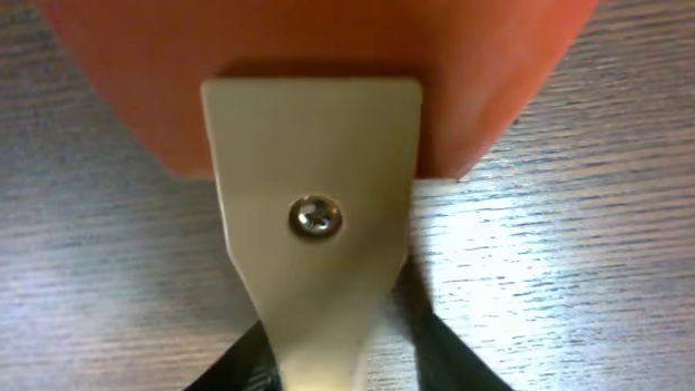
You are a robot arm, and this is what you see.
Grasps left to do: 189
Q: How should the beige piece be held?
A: Grip it firmly along its narrow part, and avoid twisting it where it joins the orange piece.
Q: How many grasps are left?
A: 189 grasps
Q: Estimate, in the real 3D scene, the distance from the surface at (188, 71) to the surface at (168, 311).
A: around 7 cm
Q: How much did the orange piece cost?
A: The photo doesn't show its price, so I can't tell.
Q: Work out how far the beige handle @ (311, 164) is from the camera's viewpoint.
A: around 6 cm
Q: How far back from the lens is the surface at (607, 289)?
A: around 9 cm
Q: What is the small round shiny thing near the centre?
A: A screw head
